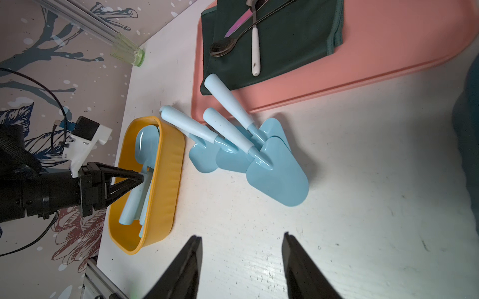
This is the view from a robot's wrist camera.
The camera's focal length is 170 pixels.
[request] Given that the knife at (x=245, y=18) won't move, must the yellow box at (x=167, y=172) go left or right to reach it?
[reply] right
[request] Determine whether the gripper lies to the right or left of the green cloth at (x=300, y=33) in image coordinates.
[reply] left
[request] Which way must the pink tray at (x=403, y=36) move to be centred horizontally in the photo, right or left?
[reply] left
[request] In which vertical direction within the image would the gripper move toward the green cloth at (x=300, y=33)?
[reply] up
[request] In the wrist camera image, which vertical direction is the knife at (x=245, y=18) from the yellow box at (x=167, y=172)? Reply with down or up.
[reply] up
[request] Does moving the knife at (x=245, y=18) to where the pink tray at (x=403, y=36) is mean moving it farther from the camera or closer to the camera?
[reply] closer
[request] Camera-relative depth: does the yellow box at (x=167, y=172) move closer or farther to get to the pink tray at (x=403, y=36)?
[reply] closer
